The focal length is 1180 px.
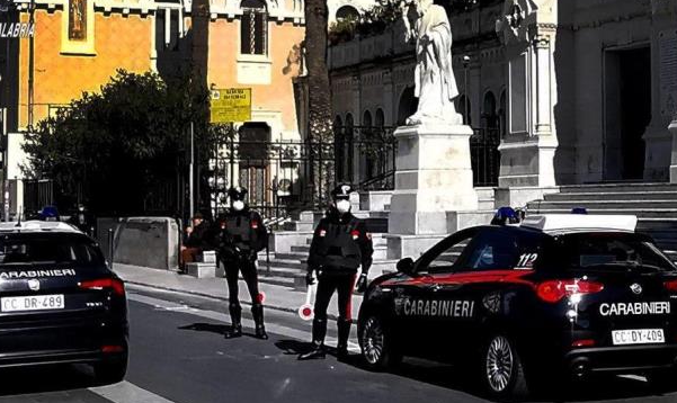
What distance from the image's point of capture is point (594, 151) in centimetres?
2648

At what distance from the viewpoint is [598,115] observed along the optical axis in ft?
86.8

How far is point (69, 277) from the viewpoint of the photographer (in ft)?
34.2

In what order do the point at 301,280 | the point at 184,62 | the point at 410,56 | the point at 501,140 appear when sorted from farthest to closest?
the point at 184,62 > the point at 410,56 > the point at 501,140 > the point at 301,280

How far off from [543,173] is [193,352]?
47.7 feet

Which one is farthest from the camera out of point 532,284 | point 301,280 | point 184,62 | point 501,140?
point 184,62

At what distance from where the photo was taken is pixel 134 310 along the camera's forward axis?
64.9ft

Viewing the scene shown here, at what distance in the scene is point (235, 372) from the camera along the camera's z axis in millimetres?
12170

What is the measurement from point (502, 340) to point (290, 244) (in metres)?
17.3

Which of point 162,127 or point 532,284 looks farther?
point 162,127

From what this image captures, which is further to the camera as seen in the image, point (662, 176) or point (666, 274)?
point (662, 176)

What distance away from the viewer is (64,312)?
10302 mm

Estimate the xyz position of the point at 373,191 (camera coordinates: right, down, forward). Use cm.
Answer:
(87, -24, 2967)

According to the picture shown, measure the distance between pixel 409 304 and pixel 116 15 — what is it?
1566 inches

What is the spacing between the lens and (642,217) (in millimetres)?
21246

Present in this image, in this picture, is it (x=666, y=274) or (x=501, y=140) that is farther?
(x=501, y=140)

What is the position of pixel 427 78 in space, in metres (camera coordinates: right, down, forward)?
(1.78, -2.47, 23.73)

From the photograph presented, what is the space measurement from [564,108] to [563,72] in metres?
0.82

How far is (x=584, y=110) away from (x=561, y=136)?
0.76 metres

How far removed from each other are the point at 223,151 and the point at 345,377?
23.4 metres

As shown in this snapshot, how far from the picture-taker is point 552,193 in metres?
26.0

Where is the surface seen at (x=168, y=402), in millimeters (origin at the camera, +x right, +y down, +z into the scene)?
(-1471, 1738, 10211)

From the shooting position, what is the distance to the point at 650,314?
395 inches
